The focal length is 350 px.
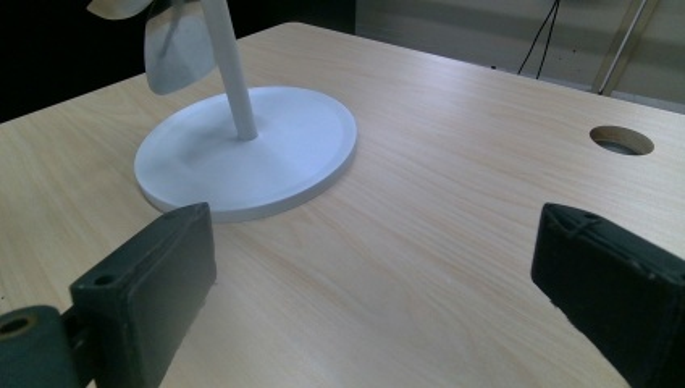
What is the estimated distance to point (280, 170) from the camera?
294 mm

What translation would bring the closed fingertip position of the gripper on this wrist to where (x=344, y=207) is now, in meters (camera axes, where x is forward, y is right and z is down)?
(0.157, -0.006, 0.002)

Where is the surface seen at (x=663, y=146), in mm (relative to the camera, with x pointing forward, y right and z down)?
(303, 281, -42)

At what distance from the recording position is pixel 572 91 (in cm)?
38.6

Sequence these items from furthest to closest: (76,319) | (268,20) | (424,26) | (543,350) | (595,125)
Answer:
(424,26), (268,20), (595,125), (543,350), (76,319)

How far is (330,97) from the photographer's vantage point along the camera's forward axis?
38.3 centimetres

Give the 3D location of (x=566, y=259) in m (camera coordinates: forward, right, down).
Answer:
(0.078, 0.050, 0.014)

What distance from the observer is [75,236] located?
0.27 meters

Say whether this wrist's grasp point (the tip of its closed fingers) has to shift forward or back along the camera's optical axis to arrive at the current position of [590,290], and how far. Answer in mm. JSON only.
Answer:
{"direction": "back", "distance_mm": 40}

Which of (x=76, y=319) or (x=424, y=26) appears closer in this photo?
(x=76, y=319)

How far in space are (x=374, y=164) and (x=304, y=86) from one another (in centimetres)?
17.8

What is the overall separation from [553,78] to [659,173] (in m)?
1.17

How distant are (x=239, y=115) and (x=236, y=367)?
0.22 meters

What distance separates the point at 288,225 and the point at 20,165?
11.60 inches

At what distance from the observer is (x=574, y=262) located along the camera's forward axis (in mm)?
75

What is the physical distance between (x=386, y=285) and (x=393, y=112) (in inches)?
8.37

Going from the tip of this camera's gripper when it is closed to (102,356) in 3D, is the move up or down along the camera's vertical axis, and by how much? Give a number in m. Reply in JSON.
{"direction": "down", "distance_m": 0.019}

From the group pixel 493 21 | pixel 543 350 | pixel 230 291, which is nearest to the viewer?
pixel 543 350

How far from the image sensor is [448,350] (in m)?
0.18

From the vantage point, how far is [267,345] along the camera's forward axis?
0.19 meters

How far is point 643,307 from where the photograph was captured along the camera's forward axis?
0.06 meters

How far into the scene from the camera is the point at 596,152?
30.2 centimetres

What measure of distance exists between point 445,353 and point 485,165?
6.72 inches

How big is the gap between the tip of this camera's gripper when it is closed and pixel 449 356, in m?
0.11

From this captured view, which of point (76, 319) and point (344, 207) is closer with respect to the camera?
point (76, 319)

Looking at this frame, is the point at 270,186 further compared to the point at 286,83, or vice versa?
the point at 286,83

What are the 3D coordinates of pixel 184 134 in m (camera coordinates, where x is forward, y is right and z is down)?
(0.352, -0.158, -0.060)
